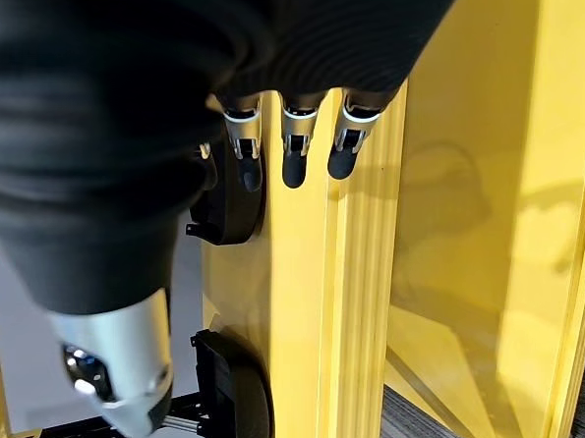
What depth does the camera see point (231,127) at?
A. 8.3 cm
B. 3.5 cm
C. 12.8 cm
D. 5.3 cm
C.
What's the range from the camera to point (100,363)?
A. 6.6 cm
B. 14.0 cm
A.
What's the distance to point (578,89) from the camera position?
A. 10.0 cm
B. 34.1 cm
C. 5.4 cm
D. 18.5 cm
B.
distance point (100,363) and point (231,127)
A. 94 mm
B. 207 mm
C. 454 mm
A.
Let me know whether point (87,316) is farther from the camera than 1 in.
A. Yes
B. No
A.
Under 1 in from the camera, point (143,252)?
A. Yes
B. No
B.
